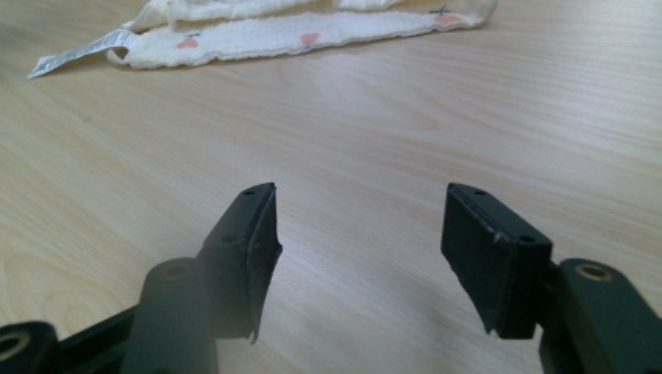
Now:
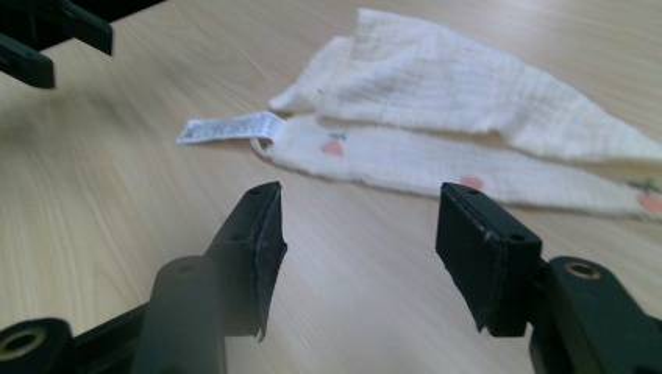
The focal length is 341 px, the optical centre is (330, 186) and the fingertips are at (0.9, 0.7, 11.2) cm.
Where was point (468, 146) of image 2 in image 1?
[306, 15]
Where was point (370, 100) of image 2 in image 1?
[218, 1]
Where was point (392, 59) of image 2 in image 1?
out of view
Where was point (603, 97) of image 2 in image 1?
out of view
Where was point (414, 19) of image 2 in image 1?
out of view
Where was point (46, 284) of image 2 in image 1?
out of view
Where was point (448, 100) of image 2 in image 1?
out of view
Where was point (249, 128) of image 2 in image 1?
[101, 44]
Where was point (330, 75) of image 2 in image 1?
out of view
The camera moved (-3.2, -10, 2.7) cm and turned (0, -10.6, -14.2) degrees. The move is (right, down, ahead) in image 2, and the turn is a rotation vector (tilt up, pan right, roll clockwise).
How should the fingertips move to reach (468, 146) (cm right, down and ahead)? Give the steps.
Match in image 1: (306, 15)
Lens distortion: small
Corrected for the turn = (306, 15) rotated by (0, 10.6, 14.2) degrees = (412, 20)
Shift in y = 20 - 146 = -126 px
Pixels from centre = 20 - 186 = -166 px
Depth = (focal length · move down - pixels from centre · move ahead) / shift = (341 · (-10) - (-166) · 2.7) / (-126) = (-3410 - (-448.2)) / (-126) = -2961.8 / (-126) = 23.5 cm
Right of the camera = (x - centre x) · depth / focal length = (468 - 330) · 23.5 / 341 = 9.5 cm
Down from the camera = (y - centre y) · depth / focal length = (146 - 186) · 23.5 / 341 = -2.8 cm
Offset = (right, down, depth) - fingertips = (9.5, -2.8, 23.5) - (0.9, 0.7, 11.2) = (8.6, -3.5, 12.3) cm
Between the fingers? no
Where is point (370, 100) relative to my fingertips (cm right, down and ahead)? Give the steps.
Match in image 1: (218, 1)
Lens distortion: small
Corrected for the turn = (218, 1) rotated by (0, 10.6, 14.2) degrees = (331, -7)
Shift in y = -7 - 100 = -107 px
Pixels from centre = -7 - 186 = -193 px
Depth = (focal length · move down - pixels from centre · move ahead) / shift = (341 · (-10) - (-193) · 2.7) / (-107) = (-3410 - (-521.1)) / (-107) = -2888.9 / (-107) = 27.0 cm
Right of the camera = (x - centre x) · depth / focal length = (370 - 330) · 27.0 / 341 = 3.2 cm
Down from the camera = (y - centre y) · depth / focal length = (100 - 186) · 27.0 / 341 = -6.8 cm
Offset = (right, down, depth) - fingertips = (3.2, -6.8, 27.0) - (0.9, 0.7, 11.2) = (2.3, -7.5, 15.8) cm
Between the fingers? no
